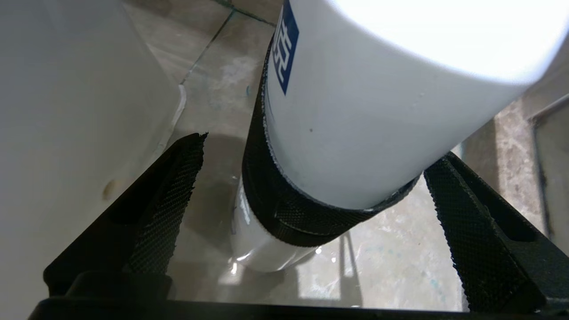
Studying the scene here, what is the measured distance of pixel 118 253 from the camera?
65mm

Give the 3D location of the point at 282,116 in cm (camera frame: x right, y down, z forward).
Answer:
(0.0, -1.1, 6.9)

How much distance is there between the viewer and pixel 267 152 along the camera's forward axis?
0.083 meters

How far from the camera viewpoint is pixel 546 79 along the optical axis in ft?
0.894

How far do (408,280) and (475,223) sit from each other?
0.574ft

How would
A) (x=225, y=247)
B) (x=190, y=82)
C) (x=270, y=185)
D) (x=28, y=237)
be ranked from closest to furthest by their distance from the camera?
(x=270, y=185) → (x=28, y=237) → (x=225, y=247) → (x=190, y=82)

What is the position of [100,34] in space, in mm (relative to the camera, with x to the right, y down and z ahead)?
(-104, -71, 159)

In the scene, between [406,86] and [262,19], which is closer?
[406,86]

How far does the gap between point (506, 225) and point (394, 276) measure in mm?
169

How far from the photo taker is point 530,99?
0.282m

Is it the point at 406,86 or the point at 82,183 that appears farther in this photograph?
the point at 82,183

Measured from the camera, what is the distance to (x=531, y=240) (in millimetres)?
75

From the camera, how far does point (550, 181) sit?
242 mm

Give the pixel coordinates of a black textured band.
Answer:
(308, 218)

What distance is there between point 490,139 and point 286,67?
1.025 ft

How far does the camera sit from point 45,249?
6.41 inches

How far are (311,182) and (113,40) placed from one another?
0.541 ft

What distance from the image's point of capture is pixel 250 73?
34.0 centimetres
